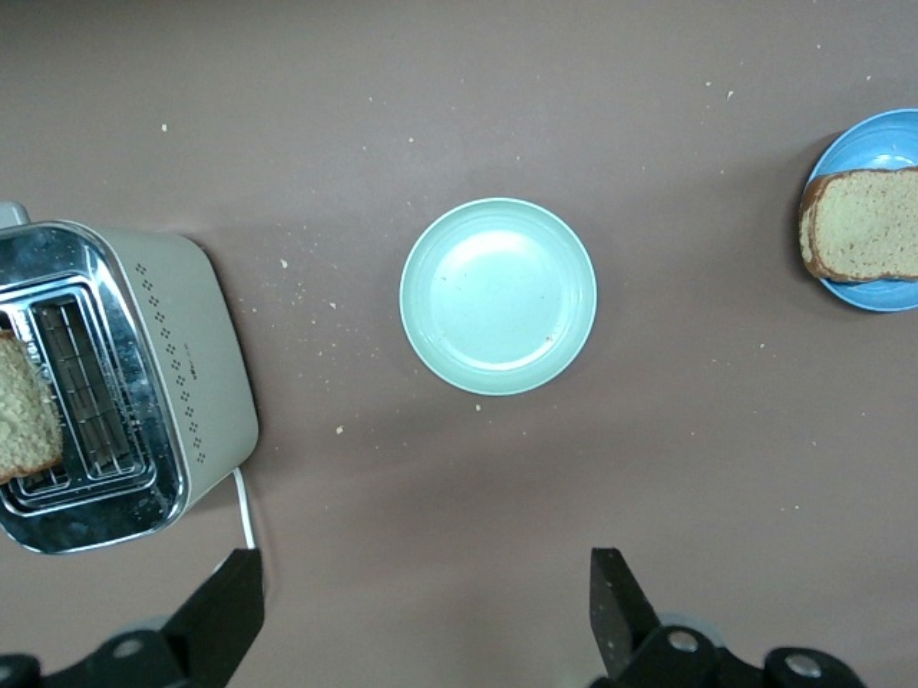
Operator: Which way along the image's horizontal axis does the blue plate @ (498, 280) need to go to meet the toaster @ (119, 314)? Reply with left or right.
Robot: Left.
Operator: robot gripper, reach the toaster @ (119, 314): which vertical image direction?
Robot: Up.
